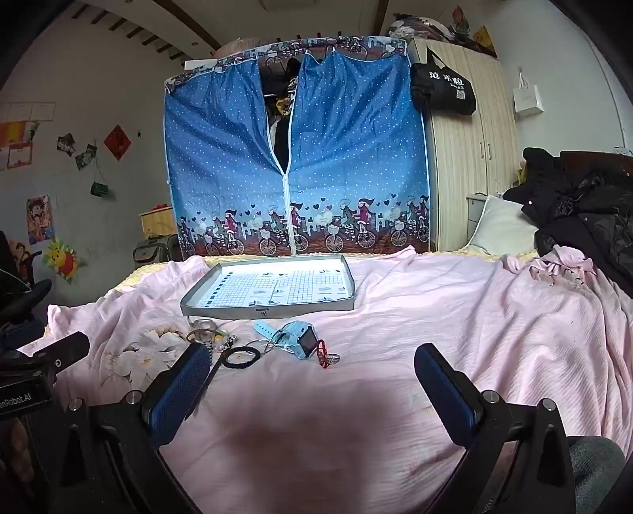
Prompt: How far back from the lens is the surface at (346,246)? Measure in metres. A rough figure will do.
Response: About 1.28 m.

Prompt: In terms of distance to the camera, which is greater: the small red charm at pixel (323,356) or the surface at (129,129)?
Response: The surface at (129,129) sits farther back.

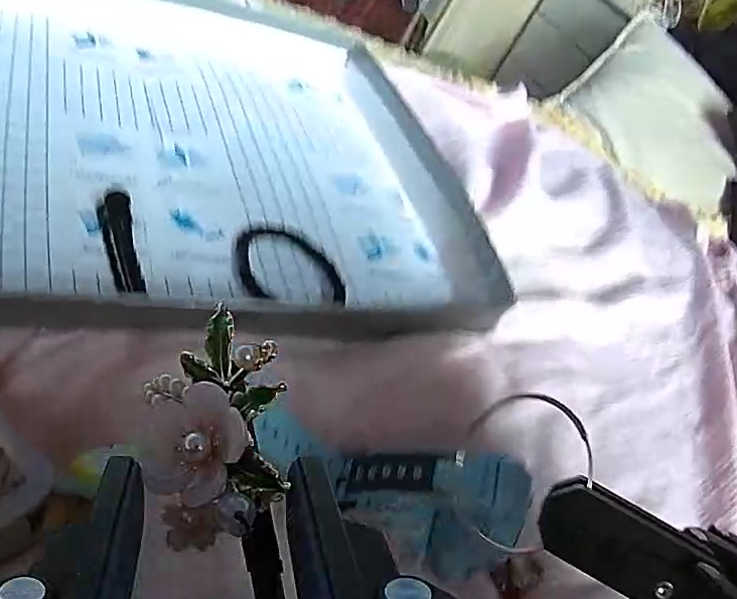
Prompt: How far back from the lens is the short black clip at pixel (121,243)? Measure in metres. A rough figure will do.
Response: About 0.24 m.

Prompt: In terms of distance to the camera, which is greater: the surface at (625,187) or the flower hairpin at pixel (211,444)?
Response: The surface at (625,187) sits farther back.

